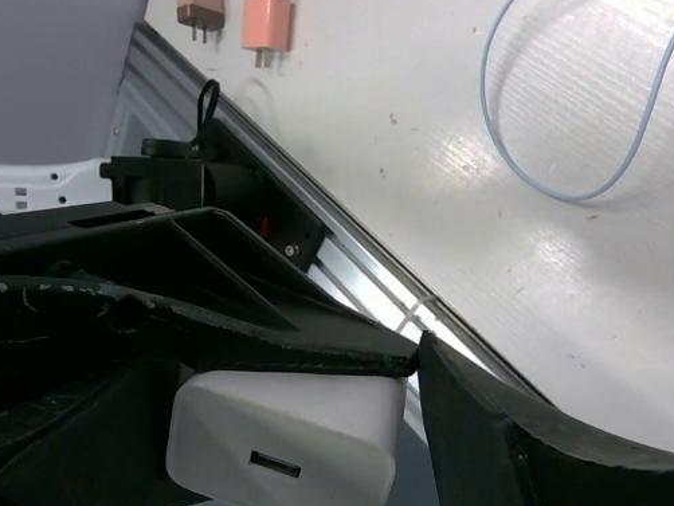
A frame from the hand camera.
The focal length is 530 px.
**Estimate depth: the white plug block at (296, 448). In mm, please. Answer in a sentence.**
The scene depth at the white plug block at (296, 448) is 119 mm.

